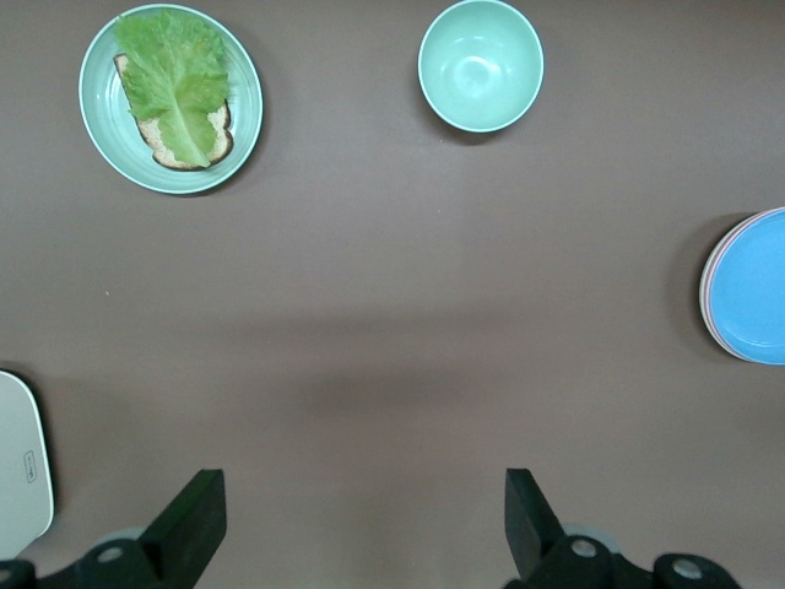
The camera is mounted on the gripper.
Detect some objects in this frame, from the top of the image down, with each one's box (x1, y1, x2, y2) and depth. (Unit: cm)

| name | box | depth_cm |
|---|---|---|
| mint green bowl | [418, 0, 545, 133] | 54.1 |
| mint green plate | [78, 4, 262, 194] | 53.6 |
| green lettuce leaf | [115, 10, 229, 167] | 51.4 |
| bread slice | [114, 54, 233, 171] | 53.4 |
| blue plate | [705, 209, 785, 364] | 60.8 |
| blue plate | [699, 211, 769, 357] | 59.1 |

